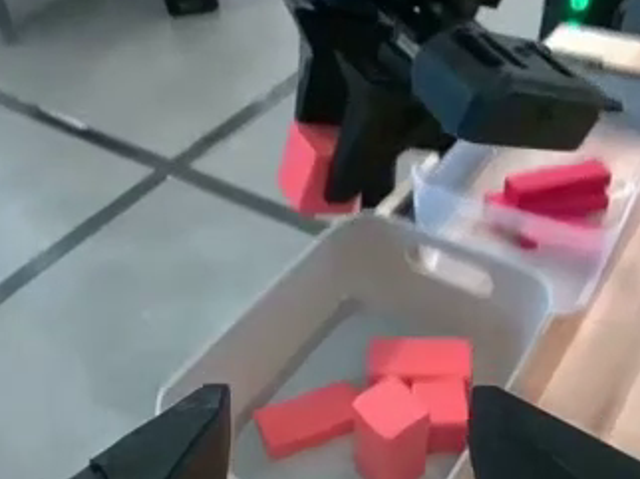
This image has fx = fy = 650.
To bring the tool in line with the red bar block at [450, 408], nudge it right.
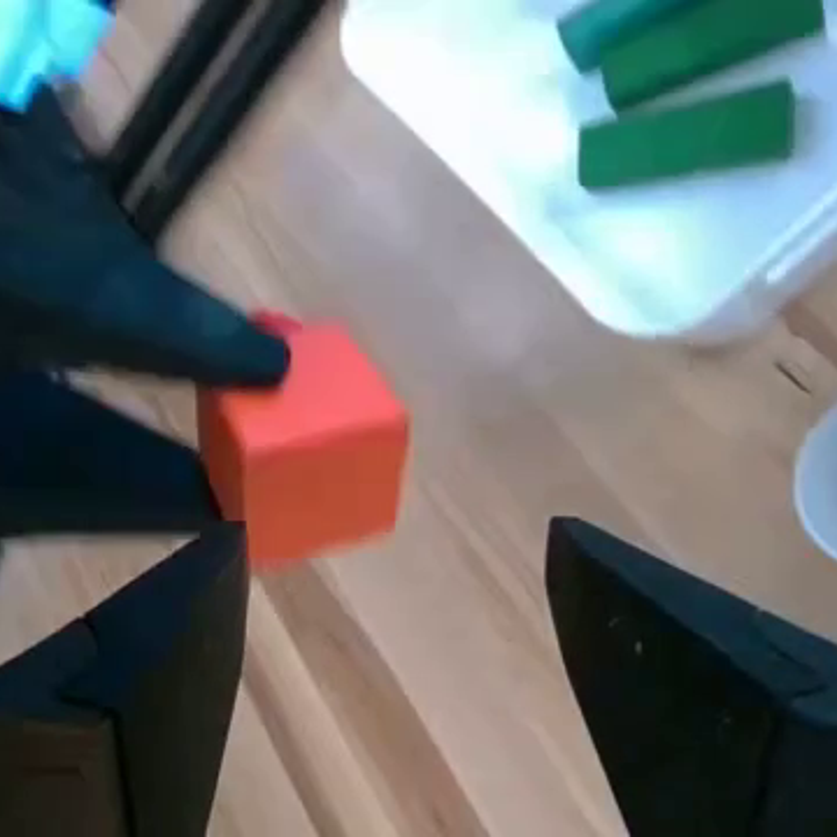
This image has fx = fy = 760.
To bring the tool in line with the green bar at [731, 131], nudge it right.
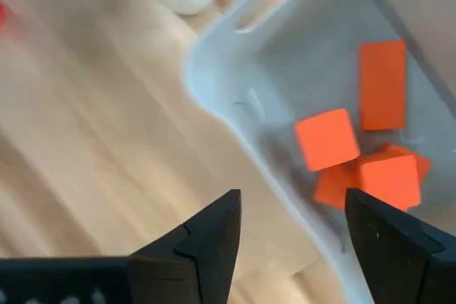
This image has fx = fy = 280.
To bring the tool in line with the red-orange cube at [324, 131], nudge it right.
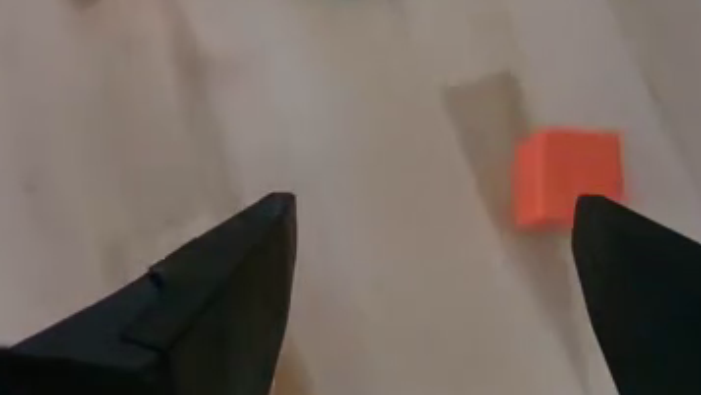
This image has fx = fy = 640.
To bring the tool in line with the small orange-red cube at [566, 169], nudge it right.
